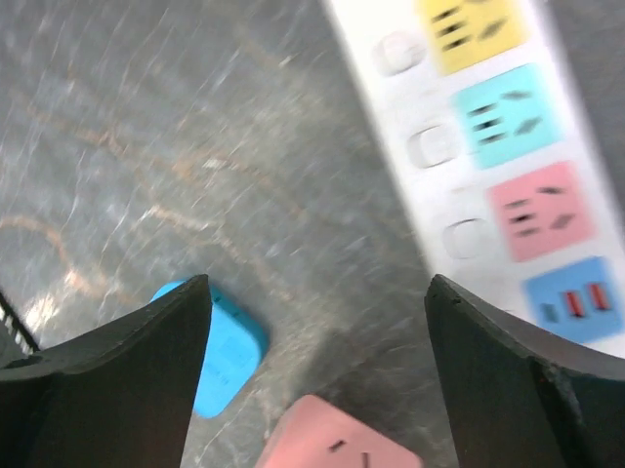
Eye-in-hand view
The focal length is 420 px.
Q: Please determine whether the point at (x=44, y=375) is closer to the camera than the point at (x=12, y=353).
A: Yes.
Q: What depth does the camera see the point at (x=354, y=44) at?
A: About 17.7 centimeters from the camera.
Q: The point at (x=196, y=198) and the point at (x=430, y=69): which one is nearer to the camera?
A: Should be the point at (x=430, y=69).
Q: Find the distance between the point at (x=151, y=175) and the camera.
A: I'd say 22.9 centimeters.
Q: Checking: how far is the point at (x=293, y=224) from my camera right now?
A: Estimated at 21.9 centimeters.
Q: Could you tell me how far apart the point at (x=354, y=44) and the point at (x=151, y=175) really are?
A: That's roughly 12.6 centimeters.
Q: Now find how far the point at (x=12, y=353) is from the point at (x=196, y=198).
A: That's roughly 15.0 centimeters.
